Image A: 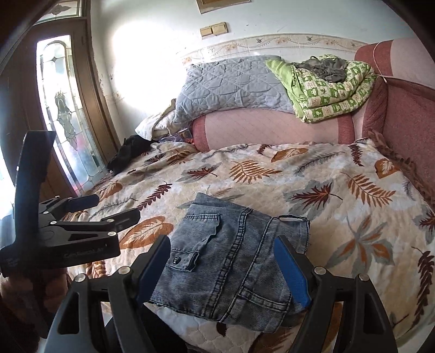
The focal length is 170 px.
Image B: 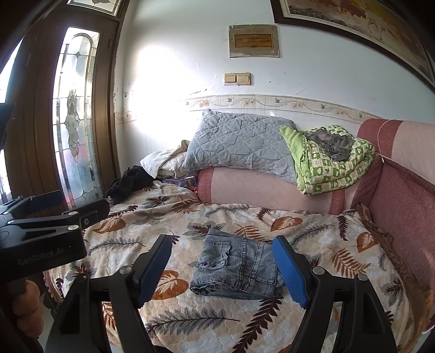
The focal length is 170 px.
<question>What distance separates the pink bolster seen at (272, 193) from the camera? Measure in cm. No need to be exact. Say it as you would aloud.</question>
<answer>seventy-eight centimetres</answer>
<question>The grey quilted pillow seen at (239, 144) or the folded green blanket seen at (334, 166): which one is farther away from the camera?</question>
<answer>the grey quilted pillow</answer>
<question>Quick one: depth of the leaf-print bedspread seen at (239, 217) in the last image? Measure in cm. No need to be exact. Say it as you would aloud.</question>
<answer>seventy-one centimetres</answer>
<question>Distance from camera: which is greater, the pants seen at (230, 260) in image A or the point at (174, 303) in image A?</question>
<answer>the pants seen at (230, 260) in image A</answer>
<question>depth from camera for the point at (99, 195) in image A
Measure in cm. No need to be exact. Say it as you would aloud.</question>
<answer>sixty-two centimetres</answer>
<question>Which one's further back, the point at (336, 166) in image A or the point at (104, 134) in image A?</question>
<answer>the point at (104, 134) in image A</answer>
